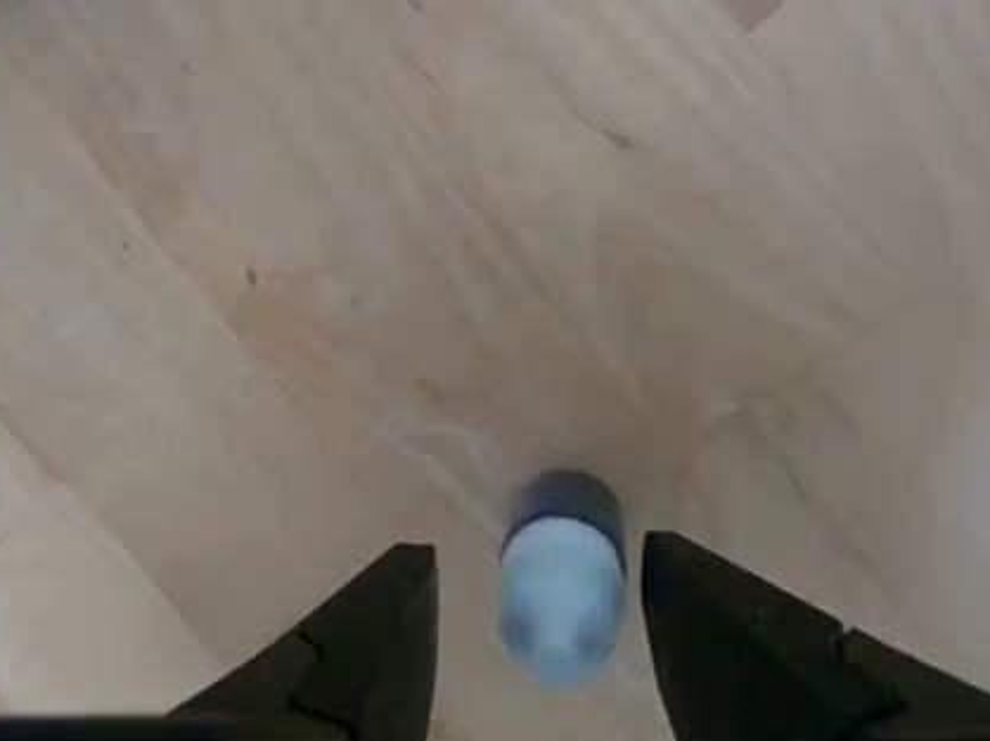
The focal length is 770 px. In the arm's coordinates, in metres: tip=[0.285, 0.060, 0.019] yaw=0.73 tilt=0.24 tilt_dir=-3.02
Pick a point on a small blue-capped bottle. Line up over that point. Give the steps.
Small blue-capped bottle: at (562, 552)
Spot straight below the gripper: (541, 558)
Gap right in the picture ≈ 0.003 m
Gap up in the picture ≈ 0.004 m
Picture right, in the arm's axes = (cos(yaw), sin(yaw)) = (cos(0.73), sin(0.73)) = (0.745, 0.667)
Picture up, in the arm's axes = (-sin(yaw), cos(yaw)) = (-0.667, 0.745)
Move = gap right * picture right + gap up * picture up = 0.003 * (0.745, 0.667) + 0.004 * (-0.667, 0.745) = (0.000, 0.005) m
Target = tip + move = (0.285, 0.060) + (0.000, 0.005) = (0.285, 0.065) m
Distance to move = sqrt(0.000^2 + 0.005^2) = 0.005 m
Lined up before the move (within 0.02 m)? 0.005 < 0.02, so yes
